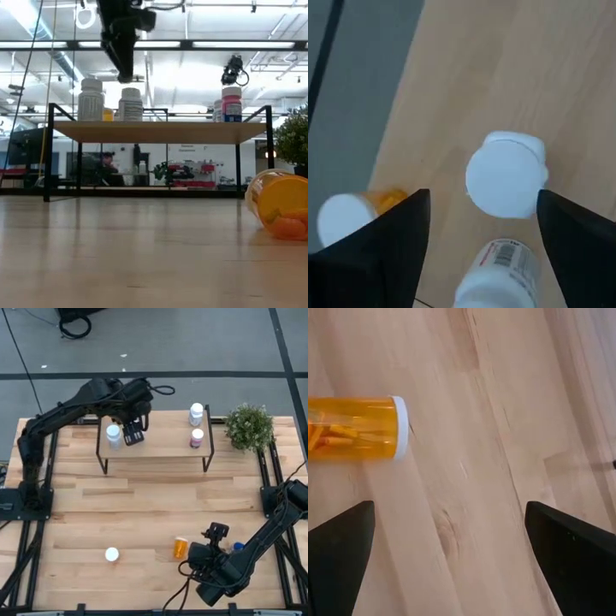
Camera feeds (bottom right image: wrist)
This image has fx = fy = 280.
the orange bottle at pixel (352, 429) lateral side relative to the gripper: Left
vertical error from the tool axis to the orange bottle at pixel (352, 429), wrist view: Up: 1.4 cm
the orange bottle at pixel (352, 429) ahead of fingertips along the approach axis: 7.8 cm
